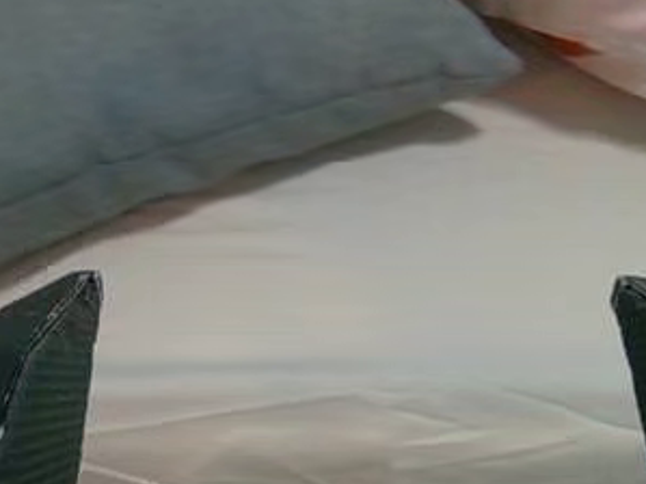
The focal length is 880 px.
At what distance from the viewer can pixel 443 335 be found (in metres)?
0.397

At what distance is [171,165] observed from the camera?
369 mm

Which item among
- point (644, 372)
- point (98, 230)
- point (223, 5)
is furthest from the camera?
point (98, 230)

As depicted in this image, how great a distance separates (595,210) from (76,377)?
0.373m

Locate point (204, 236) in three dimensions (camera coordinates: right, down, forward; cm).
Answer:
(-5.6, -0.3, 41.2)

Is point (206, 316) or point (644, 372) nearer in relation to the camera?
point (644, 372)

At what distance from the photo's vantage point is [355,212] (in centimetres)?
42.4

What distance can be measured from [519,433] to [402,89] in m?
0.158

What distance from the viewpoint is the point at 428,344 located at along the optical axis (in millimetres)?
395

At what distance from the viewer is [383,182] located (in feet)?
1.424

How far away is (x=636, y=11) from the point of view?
1.224 feet

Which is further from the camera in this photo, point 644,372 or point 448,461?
point 448,461

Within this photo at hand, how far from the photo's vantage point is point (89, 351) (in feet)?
0.352

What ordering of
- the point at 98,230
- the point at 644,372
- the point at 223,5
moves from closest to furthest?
1. the point at 644,372
2. the point at 223,5
3. the point at 98,230

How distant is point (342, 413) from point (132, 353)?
0.309ft

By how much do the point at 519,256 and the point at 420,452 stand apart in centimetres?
10.2

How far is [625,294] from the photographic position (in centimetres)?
11.5

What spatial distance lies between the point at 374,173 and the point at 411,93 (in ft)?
0.190

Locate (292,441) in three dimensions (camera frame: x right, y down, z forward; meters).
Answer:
(-0.014, 0.085, 0.385)

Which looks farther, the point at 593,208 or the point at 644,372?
the point at 593,208

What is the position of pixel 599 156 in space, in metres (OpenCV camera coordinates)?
(0.140, -0.044, 0.453)

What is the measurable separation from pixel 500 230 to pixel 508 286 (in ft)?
0.097

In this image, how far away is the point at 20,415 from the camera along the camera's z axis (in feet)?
0.266
